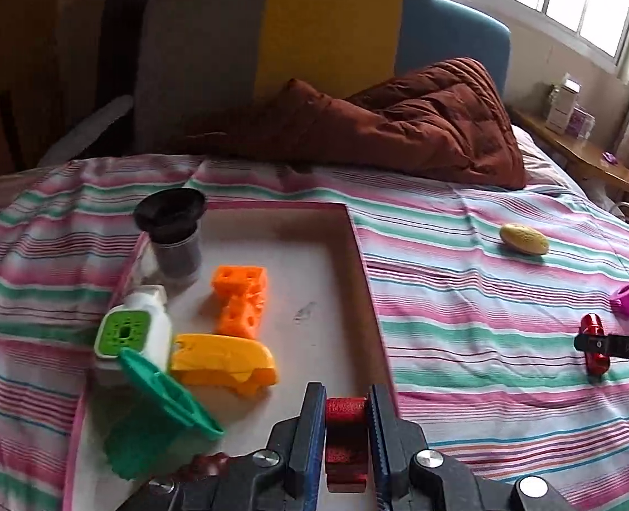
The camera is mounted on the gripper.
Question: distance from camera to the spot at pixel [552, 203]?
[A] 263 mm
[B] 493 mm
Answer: [B] 493 mm

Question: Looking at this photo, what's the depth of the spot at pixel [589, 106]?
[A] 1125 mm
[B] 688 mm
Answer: [A] 1125 mm

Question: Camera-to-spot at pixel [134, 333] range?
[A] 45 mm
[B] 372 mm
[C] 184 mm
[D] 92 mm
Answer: [C] 184 mm

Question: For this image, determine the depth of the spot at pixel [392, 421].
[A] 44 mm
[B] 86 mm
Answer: [B] 86 mm

